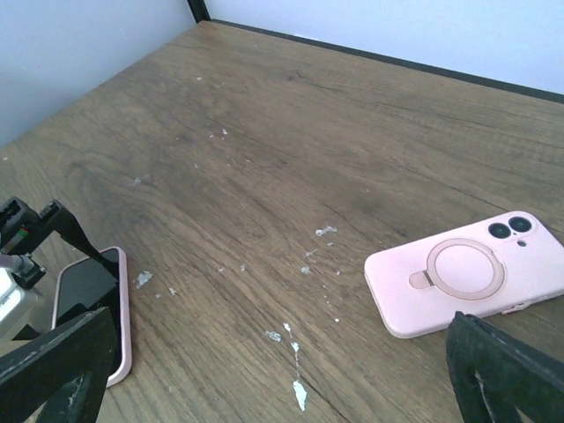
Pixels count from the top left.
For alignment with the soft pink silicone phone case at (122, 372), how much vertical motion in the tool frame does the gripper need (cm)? 18.4 cm down
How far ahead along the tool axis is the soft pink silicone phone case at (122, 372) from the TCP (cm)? 13.8 cm
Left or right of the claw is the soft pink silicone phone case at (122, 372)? Left
